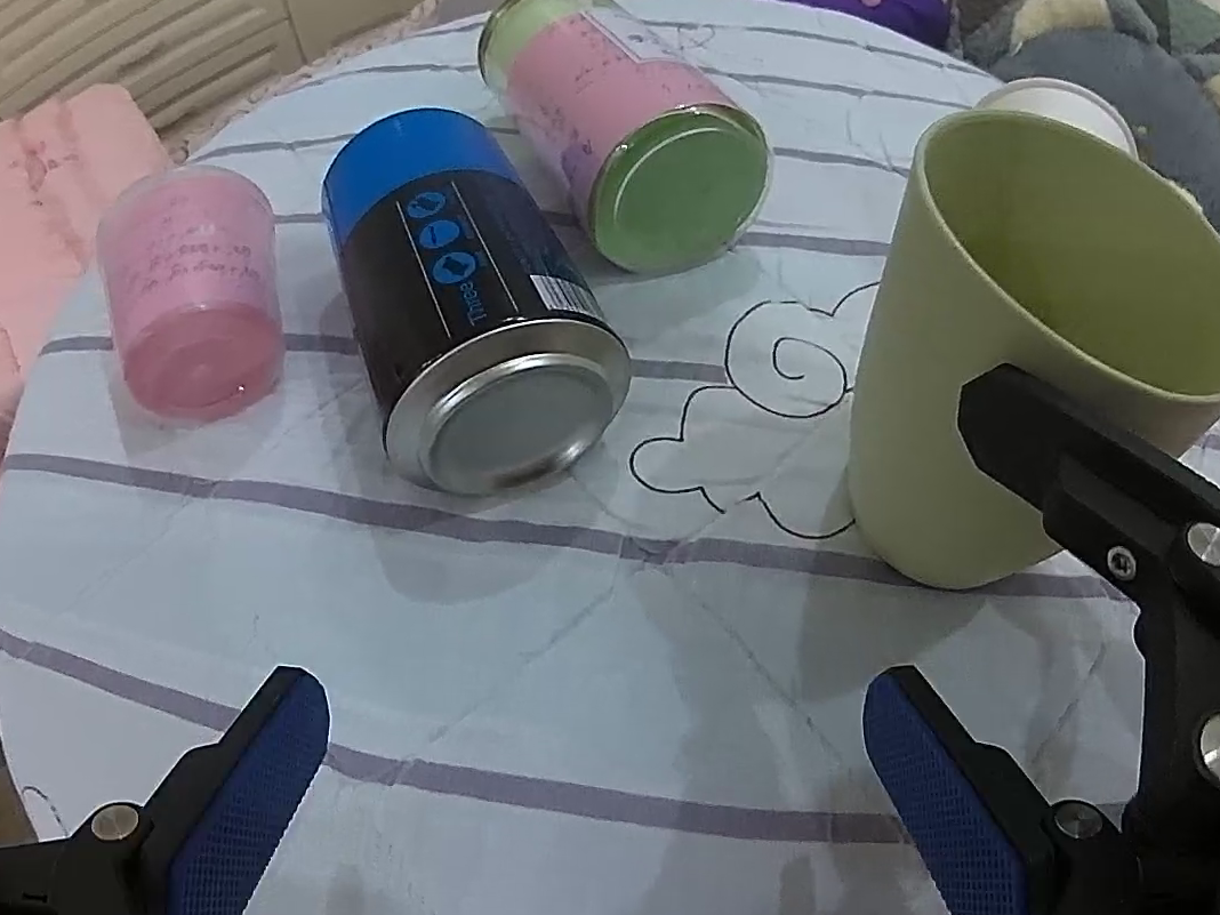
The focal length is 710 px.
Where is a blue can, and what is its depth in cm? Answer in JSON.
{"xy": [495, 362], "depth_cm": 15.1}
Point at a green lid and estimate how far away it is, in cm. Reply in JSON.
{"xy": [673, 198], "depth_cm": 20.8}
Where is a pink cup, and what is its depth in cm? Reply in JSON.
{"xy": [191, 239], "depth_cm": 18.7}
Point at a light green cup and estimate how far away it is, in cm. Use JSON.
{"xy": [1041, 249], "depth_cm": 13.9}
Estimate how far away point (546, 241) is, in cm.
17.4
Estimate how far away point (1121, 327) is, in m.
0.131
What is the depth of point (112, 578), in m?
0.185
